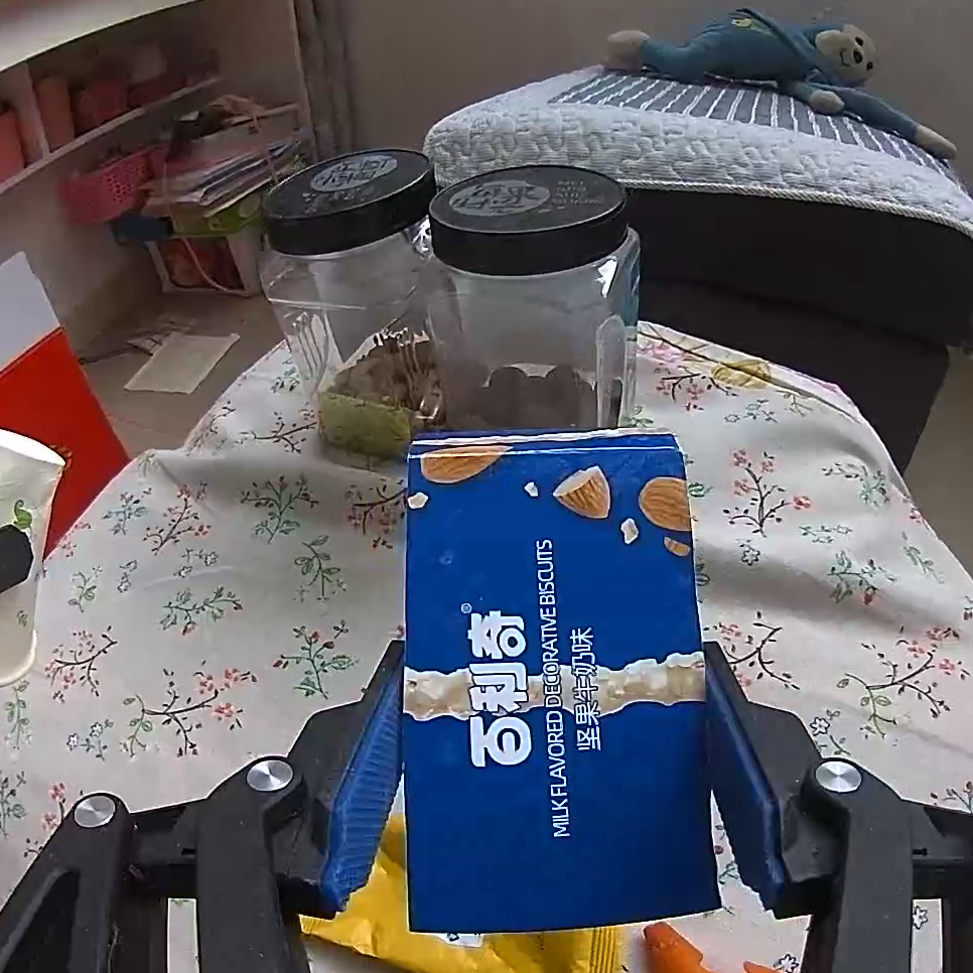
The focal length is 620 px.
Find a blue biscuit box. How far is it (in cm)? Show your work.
Pixel: (552, 682)
Endpoints: (404, 686), (707, 677)
Size in the image = √((707 − 404)² + (686 − 677)²) = 303 px
Real size ≈ 5.4 cm
Depth = focal length × real size / size in the image = 620 × 5.4 / 303 = 11.0 cm
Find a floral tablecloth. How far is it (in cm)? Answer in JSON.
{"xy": [206, 612], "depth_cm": 29.6}
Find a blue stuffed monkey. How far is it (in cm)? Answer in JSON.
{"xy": [778, 60], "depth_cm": 60.6}
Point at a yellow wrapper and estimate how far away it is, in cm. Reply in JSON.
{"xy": [518, 966], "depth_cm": 16.9}
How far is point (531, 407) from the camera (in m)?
0.31
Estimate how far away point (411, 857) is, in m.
0.09
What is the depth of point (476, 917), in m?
0.09
